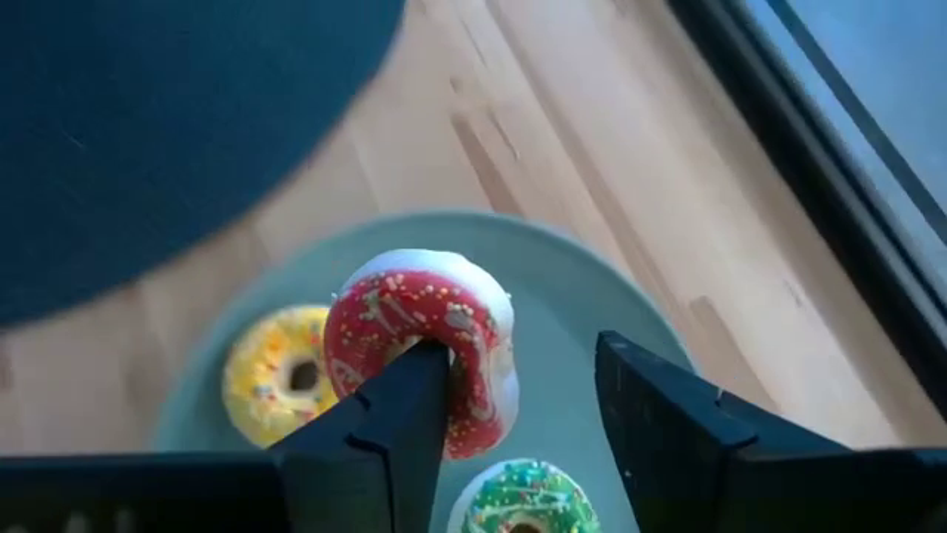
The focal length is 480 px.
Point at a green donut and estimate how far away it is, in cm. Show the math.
Pixel: (517, 502)
Edges: (460, 495), (585, 495)
Apparent size = 585 - 460 = 125 px
True size ≈ 4.3 cm
Distance from the camera = focal length × true size / apparent size = 480 × 4.3 / 125 = 16.5 cm
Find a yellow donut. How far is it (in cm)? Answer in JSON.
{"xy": [281, 376], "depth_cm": 15.7}
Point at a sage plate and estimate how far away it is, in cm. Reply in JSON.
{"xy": [576, 320], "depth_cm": 19.2}
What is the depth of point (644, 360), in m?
0.087
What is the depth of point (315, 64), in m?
0.219
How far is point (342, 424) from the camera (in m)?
0.064
